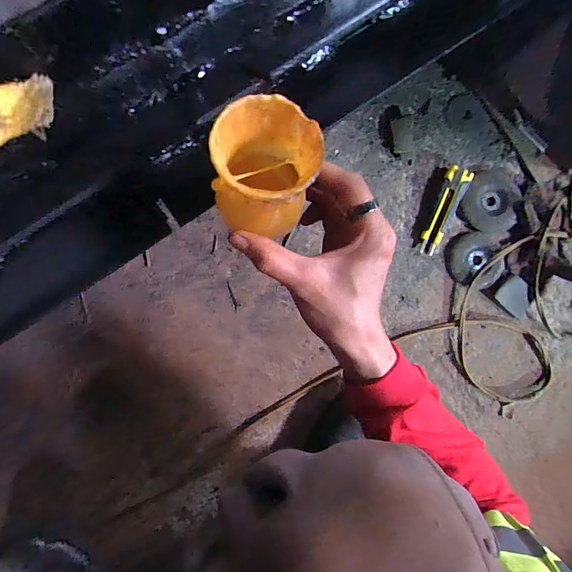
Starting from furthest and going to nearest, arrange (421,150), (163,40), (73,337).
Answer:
(421,150)
(73,337)
(163,40)

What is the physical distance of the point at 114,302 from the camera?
52.4cm

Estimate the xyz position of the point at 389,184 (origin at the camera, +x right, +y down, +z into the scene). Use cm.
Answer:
(15.5, -15.3, 57.0)

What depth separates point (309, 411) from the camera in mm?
534

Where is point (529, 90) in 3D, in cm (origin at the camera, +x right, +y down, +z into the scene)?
(34.8, -28.0, 54.2)

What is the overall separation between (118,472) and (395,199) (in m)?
0.553

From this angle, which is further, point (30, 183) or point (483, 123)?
point (483, 123)

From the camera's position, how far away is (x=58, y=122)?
0.272 metres

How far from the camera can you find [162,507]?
0.521 m

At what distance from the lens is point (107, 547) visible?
0.496 meters

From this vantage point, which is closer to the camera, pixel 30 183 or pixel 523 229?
pixel 30 183

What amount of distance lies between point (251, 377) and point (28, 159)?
38.0 cm

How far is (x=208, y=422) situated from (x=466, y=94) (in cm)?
61.0

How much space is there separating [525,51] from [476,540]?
598 millimetres

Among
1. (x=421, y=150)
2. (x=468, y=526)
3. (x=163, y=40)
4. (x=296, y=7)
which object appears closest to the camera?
(x=468, y=526)

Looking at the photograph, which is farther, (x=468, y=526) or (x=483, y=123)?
(x=483, y=123)

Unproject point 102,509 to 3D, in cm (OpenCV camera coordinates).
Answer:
(-24.7, 30.0, 50.9)

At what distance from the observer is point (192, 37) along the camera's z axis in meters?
0.279

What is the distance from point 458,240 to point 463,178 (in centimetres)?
9.1

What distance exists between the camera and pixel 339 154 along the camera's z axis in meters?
0.562

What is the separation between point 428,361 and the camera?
0.576 meters

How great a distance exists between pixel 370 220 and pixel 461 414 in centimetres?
46.3

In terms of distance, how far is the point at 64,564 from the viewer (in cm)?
47.6
